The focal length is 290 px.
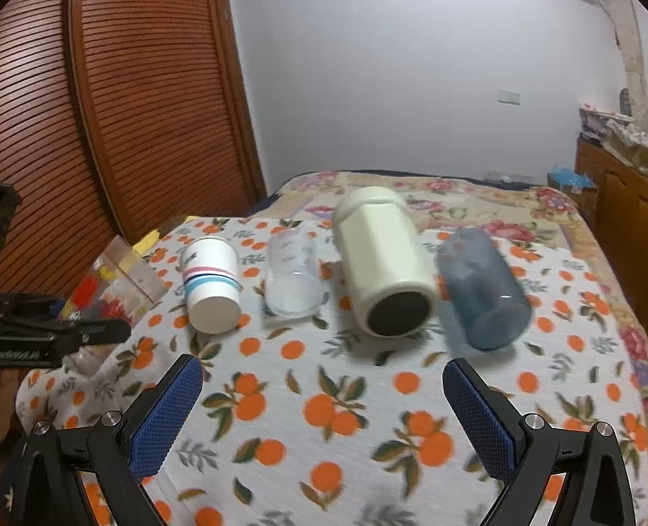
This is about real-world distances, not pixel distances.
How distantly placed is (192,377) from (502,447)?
10.9 cm

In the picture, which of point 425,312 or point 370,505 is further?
point 425,312

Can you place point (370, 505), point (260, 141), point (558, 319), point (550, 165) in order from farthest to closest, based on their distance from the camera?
point (260, 141) > point (550, 165) > point (558, 319) > point (370, 505)

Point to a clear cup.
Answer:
(293, 275)

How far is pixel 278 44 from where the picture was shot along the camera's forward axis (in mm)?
1736

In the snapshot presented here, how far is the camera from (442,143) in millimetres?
1839

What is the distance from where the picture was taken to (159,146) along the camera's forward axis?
2.709 feet

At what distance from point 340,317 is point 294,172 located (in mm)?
2263

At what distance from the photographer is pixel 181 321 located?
0.29 m

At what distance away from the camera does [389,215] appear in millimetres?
262

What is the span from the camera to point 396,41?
1504 millimetres

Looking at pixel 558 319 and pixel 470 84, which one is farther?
pixel 470 84

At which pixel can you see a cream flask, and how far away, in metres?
[385,268], 0.215 metres

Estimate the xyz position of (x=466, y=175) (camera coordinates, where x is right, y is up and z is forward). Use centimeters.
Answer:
(104.9, 65.5, 190.3)

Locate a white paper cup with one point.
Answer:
[213,283]

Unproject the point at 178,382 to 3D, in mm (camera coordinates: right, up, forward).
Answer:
(-51, -41, 86)

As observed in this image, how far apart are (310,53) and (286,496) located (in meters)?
2.32

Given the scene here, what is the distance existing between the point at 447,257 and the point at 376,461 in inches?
7.25

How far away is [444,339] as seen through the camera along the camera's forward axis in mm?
235

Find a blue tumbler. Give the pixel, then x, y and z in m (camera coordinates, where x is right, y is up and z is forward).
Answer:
[484,290], at (0.125, -0.020, 0.201)

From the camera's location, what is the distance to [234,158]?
4.033 feet
